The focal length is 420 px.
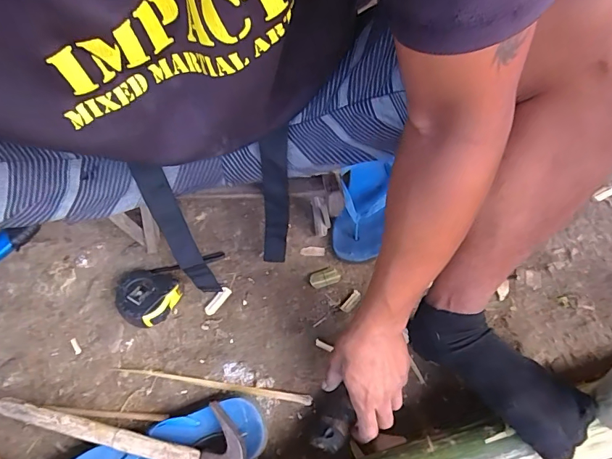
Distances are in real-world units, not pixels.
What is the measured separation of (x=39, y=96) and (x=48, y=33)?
0.137 feet

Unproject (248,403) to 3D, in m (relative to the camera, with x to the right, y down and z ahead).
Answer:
(-0.073, 0.219, 0.533)

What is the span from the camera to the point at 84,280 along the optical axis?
0.661 m

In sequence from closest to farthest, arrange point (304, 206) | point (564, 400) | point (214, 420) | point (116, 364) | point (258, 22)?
point (258, 22) → point (564, 400) → point (214, 420) → point (116, 364) → point (304, 206)

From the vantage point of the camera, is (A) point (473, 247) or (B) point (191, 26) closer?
(B) point (191, 26)

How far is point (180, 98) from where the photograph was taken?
29.9 cm

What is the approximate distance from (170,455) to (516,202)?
1.537 ft

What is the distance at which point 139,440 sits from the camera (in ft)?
1.667

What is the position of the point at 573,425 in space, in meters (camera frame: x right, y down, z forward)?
(0.274, 0.200, 0.432)

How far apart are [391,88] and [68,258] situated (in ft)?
1.888

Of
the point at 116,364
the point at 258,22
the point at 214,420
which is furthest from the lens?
the point at 116,364

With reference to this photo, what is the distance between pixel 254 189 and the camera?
55.9 cm

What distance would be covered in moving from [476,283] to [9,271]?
684 mm

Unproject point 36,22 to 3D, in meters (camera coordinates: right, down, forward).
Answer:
(-0.135, -0.104, 0.212)

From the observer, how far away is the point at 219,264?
675mm

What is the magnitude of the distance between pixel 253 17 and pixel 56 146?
15.1 cm

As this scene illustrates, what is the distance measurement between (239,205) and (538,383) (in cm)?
50.1

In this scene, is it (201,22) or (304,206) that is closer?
(201,22)

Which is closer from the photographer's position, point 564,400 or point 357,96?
point 357,96

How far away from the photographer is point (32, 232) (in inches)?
27.06

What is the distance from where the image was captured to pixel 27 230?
0.678m

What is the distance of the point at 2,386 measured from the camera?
1.911ft

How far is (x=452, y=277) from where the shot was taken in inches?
18.75
